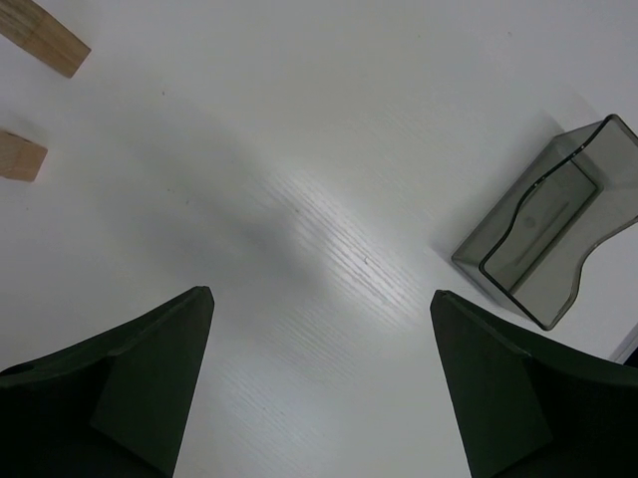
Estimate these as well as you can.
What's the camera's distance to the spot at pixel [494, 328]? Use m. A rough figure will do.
0.10 meters.
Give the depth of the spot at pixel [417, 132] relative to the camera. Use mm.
345 millimeters.
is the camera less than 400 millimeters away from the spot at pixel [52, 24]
Yep.
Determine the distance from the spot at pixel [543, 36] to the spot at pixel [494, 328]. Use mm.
362 millimeters.
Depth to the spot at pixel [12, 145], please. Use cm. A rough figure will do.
29 centimeters.
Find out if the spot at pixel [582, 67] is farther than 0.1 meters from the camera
Yep.
